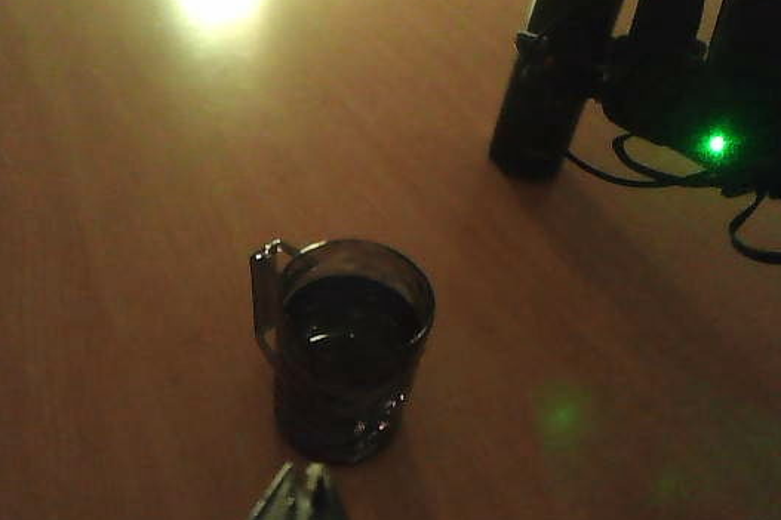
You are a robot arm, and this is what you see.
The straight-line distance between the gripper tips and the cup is 255 mm.
